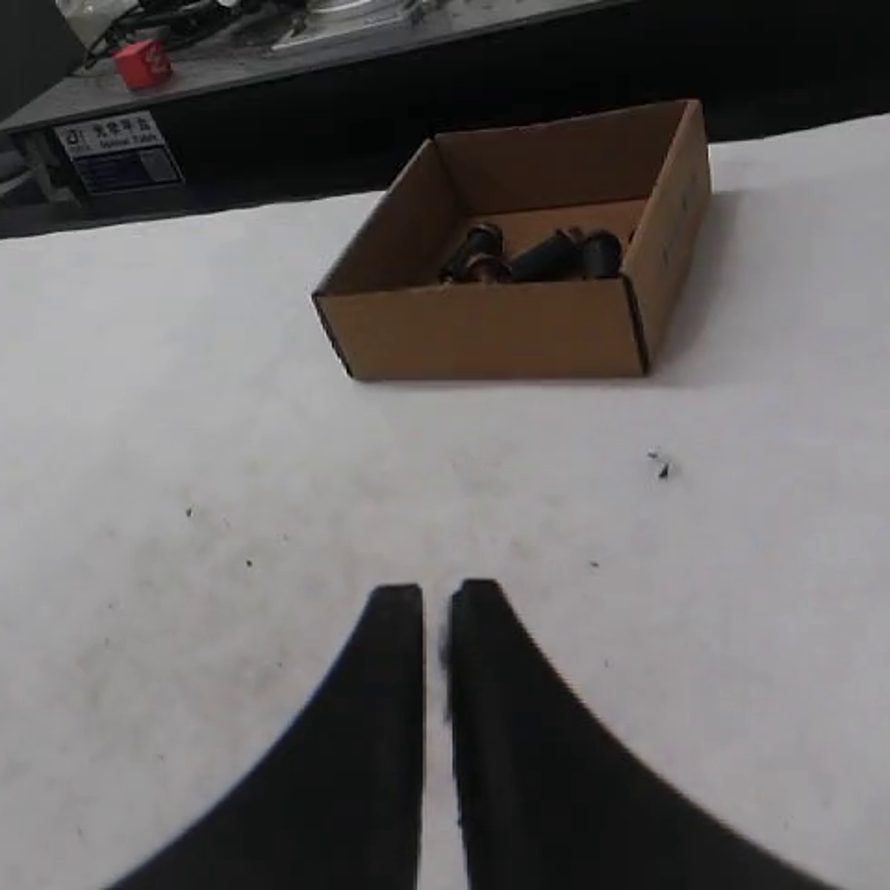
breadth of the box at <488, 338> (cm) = 17
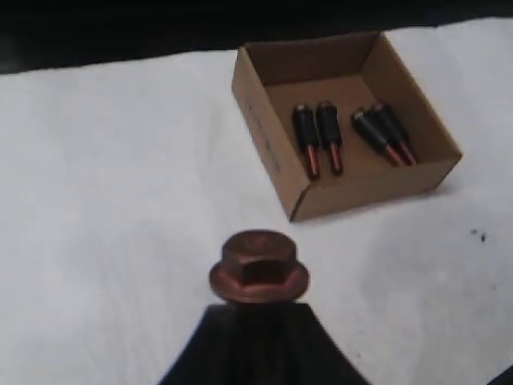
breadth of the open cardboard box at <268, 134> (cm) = 15
